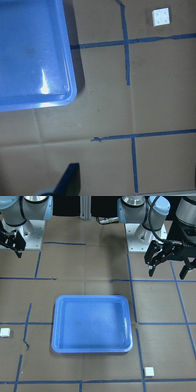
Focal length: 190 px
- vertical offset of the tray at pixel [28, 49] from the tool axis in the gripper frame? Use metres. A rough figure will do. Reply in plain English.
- 0.15 m up relative to the gripper axis.
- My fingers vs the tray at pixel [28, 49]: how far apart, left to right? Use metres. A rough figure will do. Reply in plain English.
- Approximately 0.23 m left.
